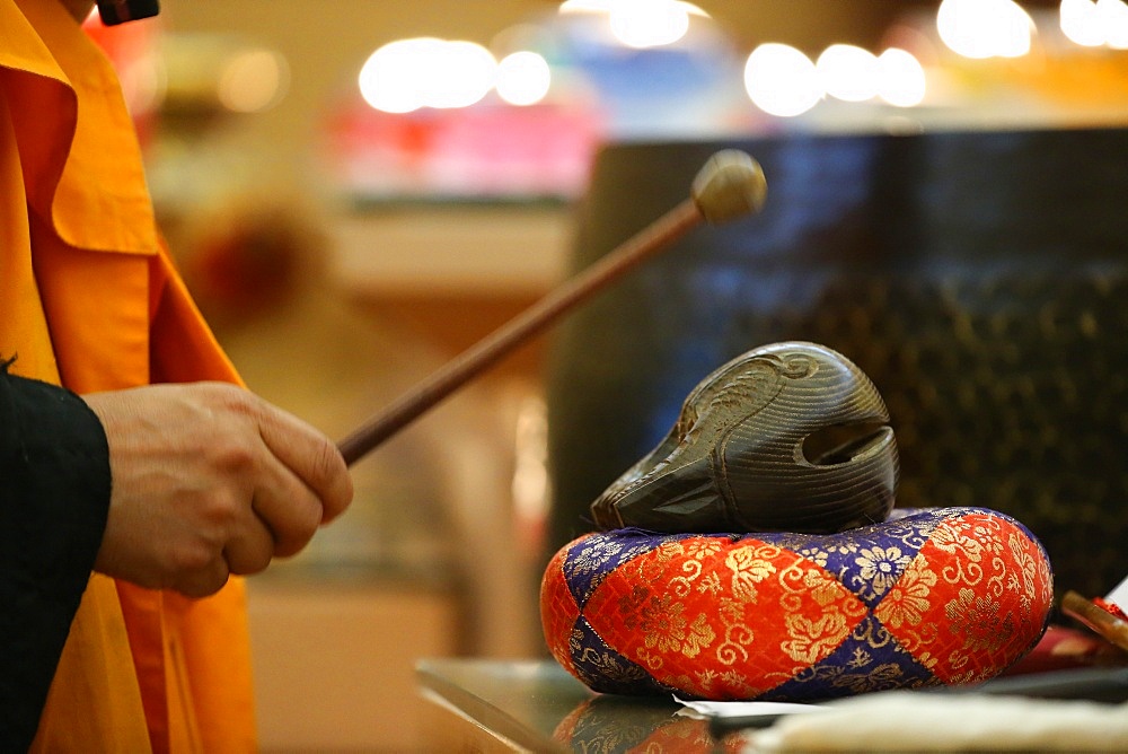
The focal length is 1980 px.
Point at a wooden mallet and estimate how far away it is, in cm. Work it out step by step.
Position in the image: (703, 203)
Opposite edges: (341, 450), (757, 166)
Span in the image = √((757 − 341)² + (450 − 166)²) = 504 px
Actual span ≈ 22.8 cm
Depth = focal length × actual span / span in the image = 1980 × 22.8 / 504 = 89.6 cm
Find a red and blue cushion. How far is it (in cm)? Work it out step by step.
Position in the image: (798, 607)
Opposite edges: (545, 621), (1050, 594)
Span in the image = √((1050 − 545)² + (621 − 594)²) = 506 px
Actual span ≈ 18.5 cm
Depth = focal length × actual span / span in the image = 1980 × 18.5 / 506 = 72.4 cm
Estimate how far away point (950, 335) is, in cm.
102.4
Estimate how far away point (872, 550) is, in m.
0.716
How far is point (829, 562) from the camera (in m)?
0.712
